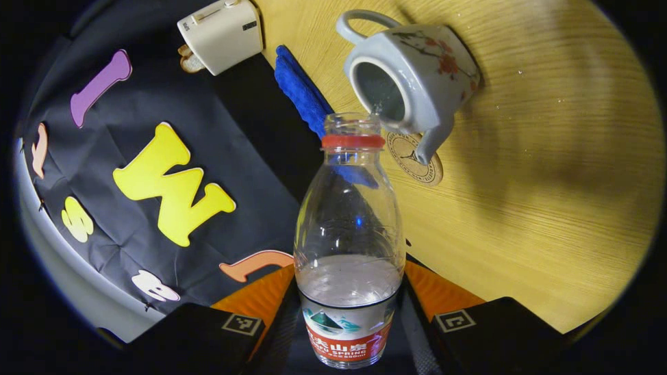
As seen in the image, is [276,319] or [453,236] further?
[453,236]

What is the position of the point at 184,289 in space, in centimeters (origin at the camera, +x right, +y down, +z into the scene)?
(-63.2, 49.6, 66.4)

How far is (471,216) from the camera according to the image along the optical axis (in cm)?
24.2

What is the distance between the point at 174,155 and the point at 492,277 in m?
0.809

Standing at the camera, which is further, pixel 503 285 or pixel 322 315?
pixel 503 285

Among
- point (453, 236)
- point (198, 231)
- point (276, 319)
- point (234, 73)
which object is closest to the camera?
point (276, 319)

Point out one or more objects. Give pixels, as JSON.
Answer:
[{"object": "clear water bottle", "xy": [348, 232]}, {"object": "round coaster", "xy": [417, 159]}, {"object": "grey flowered teapot", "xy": [413, 77]}]

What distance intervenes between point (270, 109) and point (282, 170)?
0.194m

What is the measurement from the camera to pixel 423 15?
96mm

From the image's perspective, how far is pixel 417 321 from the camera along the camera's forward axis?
0.072 meters

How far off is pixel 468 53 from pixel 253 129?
1.761 feet

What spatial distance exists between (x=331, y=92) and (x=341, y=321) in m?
0.355

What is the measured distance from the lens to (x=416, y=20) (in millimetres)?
106

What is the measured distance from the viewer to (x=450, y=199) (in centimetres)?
26.3

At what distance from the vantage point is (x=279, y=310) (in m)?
0.086

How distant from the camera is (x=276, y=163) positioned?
578mm

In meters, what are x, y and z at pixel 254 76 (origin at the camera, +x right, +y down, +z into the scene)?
(-0.223, -0.337, 0.497)

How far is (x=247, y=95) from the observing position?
505mm
